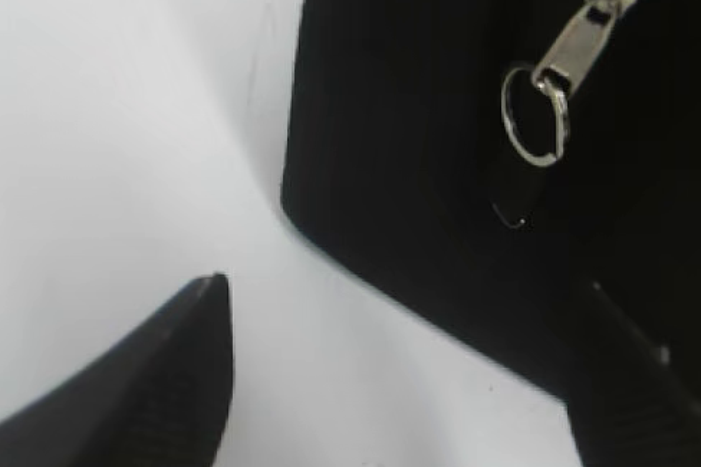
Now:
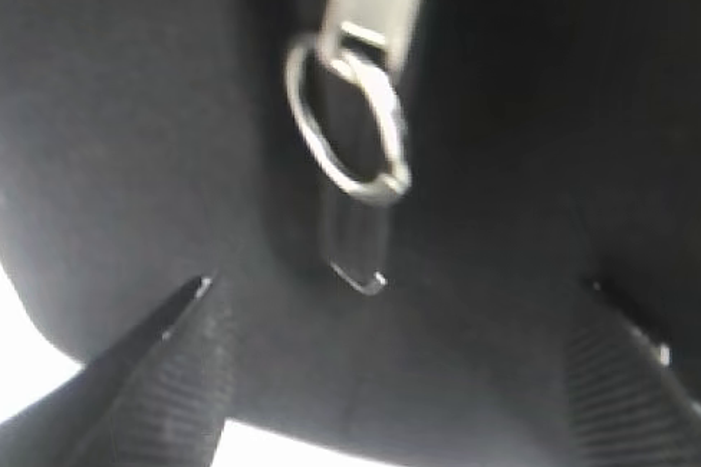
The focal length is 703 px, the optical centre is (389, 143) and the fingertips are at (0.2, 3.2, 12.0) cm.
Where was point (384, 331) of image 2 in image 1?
[504, 265]
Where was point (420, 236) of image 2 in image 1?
[545, 209]
